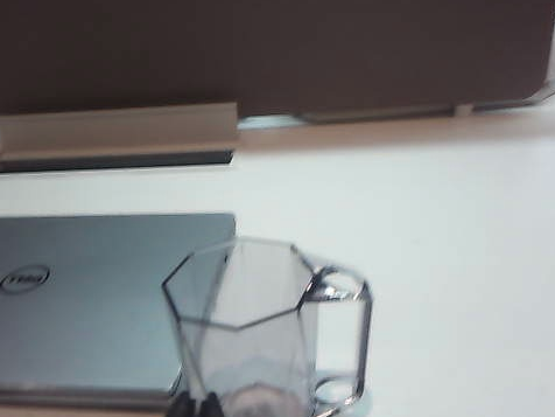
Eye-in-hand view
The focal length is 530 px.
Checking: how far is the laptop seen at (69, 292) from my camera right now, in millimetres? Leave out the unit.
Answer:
416
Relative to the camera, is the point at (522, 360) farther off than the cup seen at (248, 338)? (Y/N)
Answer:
Y
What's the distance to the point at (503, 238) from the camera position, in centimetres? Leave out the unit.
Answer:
48.1
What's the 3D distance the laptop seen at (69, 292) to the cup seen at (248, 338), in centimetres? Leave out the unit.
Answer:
22.8
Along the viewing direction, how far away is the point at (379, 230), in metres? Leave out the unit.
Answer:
0.508
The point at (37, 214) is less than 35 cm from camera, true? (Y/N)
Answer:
N
